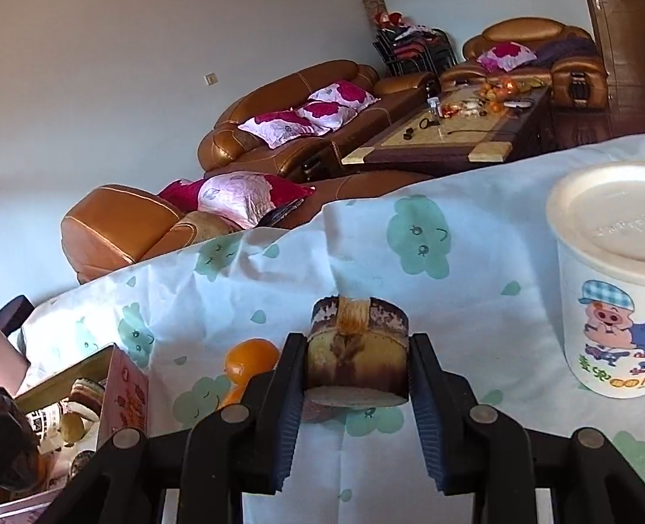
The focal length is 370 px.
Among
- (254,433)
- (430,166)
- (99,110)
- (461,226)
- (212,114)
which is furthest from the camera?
(212,114)

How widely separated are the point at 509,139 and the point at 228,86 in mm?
2315

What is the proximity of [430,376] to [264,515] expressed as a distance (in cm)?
14.4

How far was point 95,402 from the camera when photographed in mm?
269

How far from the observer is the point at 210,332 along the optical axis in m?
0.31

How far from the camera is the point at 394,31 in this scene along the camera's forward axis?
11.062ft

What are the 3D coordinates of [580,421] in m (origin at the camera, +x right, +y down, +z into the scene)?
(0.129, 0.084, 0.140)

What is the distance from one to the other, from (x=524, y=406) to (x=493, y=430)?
0.12m

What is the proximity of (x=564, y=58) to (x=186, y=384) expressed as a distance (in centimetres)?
339.2

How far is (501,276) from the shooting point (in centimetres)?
22.7

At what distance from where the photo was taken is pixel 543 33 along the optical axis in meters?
2.49

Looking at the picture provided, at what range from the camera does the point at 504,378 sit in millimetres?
184

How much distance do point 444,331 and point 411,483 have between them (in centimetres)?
10.6

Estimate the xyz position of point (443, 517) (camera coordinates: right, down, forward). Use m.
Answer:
(0.053, 0.120, 0.133)

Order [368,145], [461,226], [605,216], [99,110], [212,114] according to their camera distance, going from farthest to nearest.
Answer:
1. [212,114]
2. [99,110]
3. [368,145]
4. [461,226]
5. [605,216]

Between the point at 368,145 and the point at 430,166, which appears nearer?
the point at 430,166

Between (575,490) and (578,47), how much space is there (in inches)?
140.04

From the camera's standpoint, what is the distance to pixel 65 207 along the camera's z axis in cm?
197.6

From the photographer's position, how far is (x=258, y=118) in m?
2.40

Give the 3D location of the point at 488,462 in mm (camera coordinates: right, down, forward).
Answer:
(33, 41, 61)

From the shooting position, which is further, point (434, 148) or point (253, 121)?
point (253, 121)

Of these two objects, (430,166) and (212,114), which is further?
(212,114)

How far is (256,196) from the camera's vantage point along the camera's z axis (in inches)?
55.22
